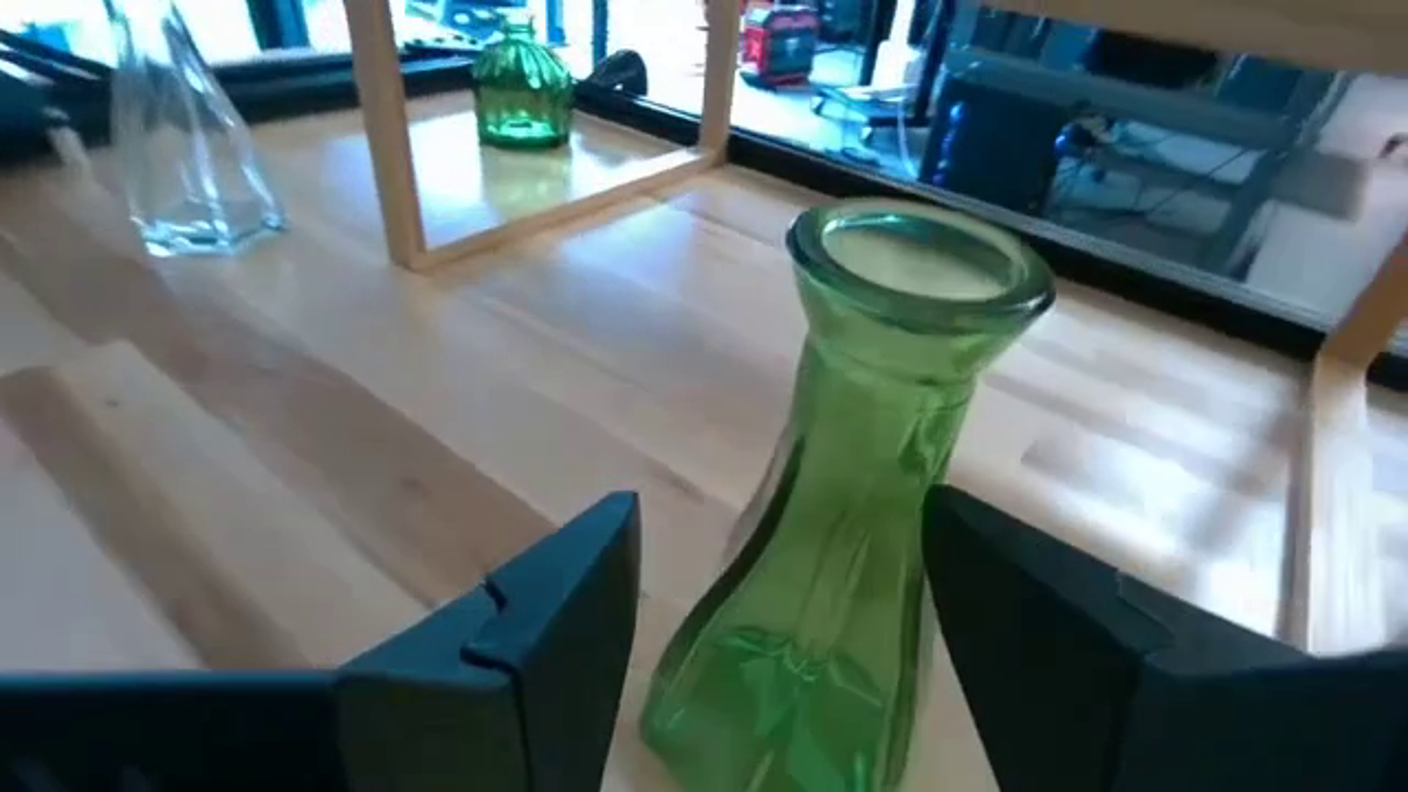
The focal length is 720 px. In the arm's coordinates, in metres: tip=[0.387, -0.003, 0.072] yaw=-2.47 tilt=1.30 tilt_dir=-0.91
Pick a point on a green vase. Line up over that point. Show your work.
Green vase: at (848, 529)
Where the gripper would land: (786, 518)
Gap right in the picture ≈ 0.010 m
Gap up in the picture ≈ -0.002 m
Picture right, in the arm's axes = (cos(yaw), sin(yaw)) = (cos(-2.47), sin(-2.47)) = (-0.783, -0.622)
Picture up, in the arm's axes = (-sin(yaw), cos(yaw)) = (0.622, -0.783)
Move = gap right × picture right + gap up × picture up = 0.010 × (-0.783, -0.622) + (-0.002) × (0.622, -0.783) = (-0.009, -0.005) m
Goal = tip + move = (0.387, -0.003) + (-0.009, -0.005) = (0.378, -0.008) m
Length of the move = √((-0.009)² + (-0.005)²) = 0.010 m
Lined up already (within 0.02 m)? 0.010 < 0.02, so yes
